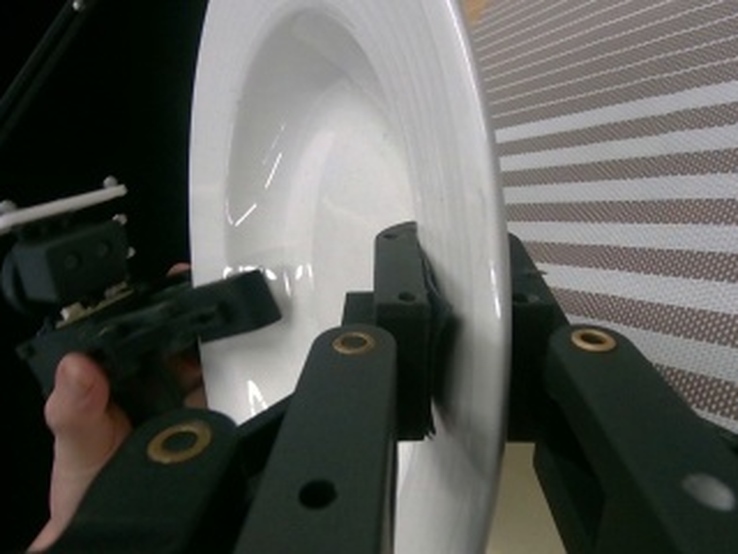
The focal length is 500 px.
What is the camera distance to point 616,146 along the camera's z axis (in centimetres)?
23.2

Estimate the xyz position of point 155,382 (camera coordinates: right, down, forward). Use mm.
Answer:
(-89, 44, 218)

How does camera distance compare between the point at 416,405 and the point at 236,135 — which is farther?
the point at 236,135

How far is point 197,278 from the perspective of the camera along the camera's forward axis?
24.4 cm

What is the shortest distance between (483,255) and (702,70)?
0.209 m

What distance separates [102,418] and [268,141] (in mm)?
131

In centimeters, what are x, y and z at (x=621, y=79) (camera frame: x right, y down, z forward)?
(13.2, -10.3, 25.1)

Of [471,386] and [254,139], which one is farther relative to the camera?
[254,139]

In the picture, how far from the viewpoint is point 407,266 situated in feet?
0.302

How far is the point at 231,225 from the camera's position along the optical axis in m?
0.228

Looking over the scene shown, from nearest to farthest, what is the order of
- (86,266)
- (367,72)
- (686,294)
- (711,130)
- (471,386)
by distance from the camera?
1. (471,386)
2. (367,72)
3. (686,294)
4. (711,130)
5. (86,266)

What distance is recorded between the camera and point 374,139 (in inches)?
6.35

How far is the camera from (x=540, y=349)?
8.0cm

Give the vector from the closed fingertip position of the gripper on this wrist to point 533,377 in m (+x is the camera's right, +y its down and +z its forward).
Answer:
(0.010, 0.010, -0.030)

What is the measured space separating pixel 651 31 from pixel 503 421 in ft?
0.860

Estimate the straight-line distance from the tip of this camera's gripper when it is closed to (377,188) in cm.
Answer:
6.4

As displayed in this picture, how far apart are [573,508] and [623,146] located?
20.9 cm

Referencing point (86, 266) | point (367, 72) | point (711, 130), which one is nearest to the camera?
point (367, 72)

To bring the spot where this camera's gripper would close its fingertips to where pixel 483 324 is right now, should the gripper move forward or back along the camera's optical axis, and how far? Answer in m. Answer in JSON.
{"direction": "back", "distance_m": 0.032}

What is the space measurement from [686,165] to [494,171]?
0.553 feet

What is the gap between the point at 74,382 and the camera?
0.678 feet

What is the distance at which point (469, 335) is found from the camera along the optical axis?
0.082 metres

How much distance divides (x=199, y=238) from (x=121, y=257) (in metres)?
0.064

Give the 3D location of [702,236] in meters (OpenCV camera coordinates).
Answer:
(0.125, -0.015, 0.178)

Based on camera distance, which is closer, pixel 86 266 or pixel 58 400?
pixel 58 400

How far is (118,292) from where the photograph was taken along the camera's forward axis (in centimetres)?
26.9

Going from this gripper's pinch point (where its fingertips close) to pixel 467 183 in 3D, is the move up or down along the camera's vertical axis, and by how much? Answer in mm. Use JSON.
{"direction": "up", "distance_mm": 21}
